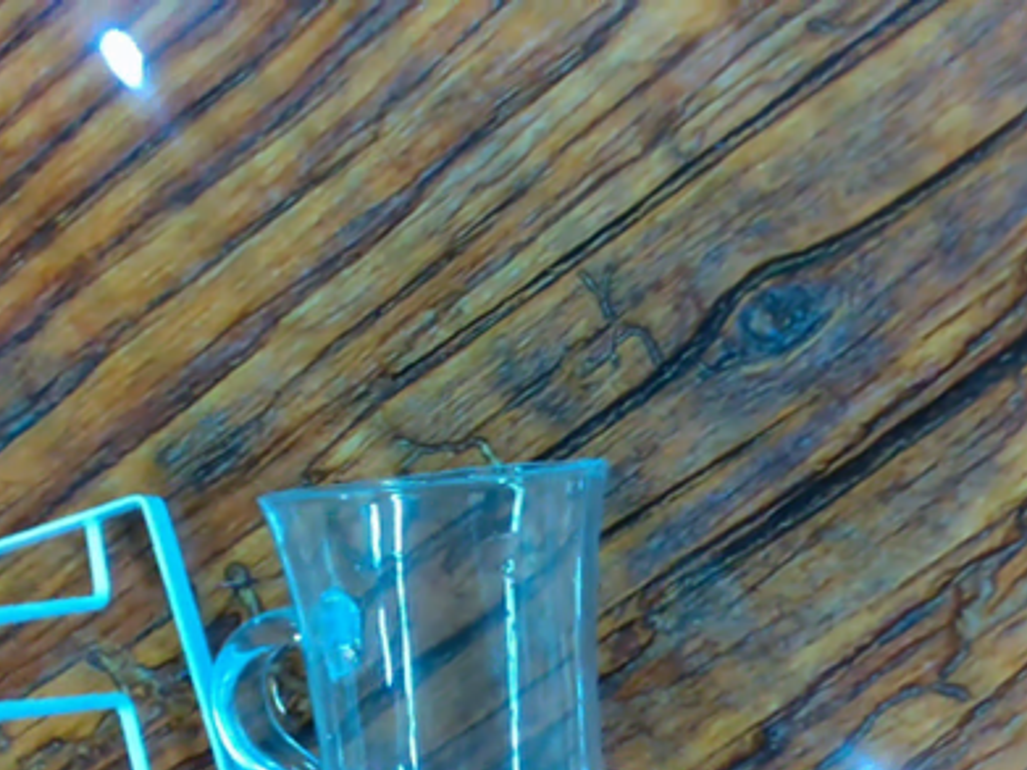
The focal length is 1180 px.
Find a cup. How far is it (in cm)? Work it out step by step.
Position in the image: (437, 621)
Endpoints: (227, 642), (594, 642)
Apparent size = 594 − 227 = 367 px
Actual size ≈ 10.8 cm
Depth = focal length × actual size / apparent size = 1180 × 10.8 / 367 = 34.7 cm
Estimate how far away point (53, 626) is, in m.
0.375
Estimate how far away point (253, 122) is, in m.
0.370
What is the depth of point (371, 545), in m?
0.345
